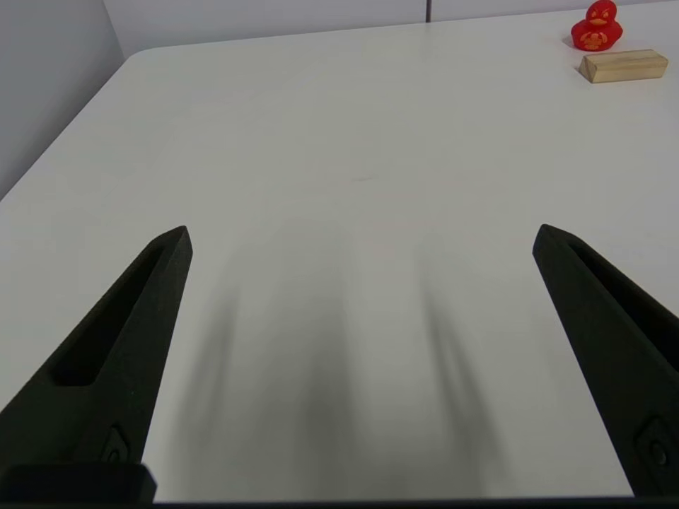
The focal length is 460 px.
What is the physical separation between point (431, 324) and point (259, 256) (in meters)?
0.107

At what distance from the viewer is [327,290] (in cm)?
24.2

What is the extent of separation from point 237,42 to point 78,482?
2.004 feet

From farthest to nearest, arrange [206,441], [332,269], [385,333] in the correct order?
[332,269]
[385,333]
[206,441]

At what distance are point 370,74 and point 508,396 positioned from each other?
0.366 meters

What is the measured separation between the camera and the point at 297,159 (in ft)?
1.134

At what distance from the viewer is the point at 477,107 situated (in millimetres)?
387

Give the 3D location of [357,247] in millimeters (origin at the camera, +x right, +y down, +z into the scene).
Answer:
(10, -4, 265)

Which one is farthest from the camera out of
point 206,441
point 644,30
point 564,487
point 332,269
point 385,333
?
point 644,30

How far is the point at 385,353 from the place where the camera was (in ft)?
0.687

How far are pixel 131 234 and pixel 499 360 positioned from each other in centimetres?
23.2

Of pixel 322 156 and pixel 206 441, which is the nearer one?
pixel 206 441

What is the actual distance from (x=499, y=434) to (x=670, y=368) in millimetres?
115

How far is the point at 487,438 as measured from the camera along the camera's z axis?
17.6 centimetres

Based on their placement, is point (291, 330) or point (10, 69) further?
point (10, 69)

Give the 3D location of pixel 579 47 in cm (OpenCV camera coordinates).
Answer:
(24.3, -21.0, 46.3)

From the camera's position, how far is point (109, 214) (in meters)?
0.311

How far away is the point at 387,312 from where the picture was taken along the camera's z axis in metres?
0.228

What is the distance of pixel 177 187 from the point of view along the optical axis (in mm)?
329

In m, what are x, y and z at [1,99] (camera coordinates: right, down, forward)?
(-0.270, -0.124, 0.359)

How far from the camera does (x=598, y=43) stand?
1.469ft

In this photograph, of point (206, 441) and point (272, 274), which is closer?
point (206, 441)

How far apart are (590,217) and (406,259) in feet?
0.377
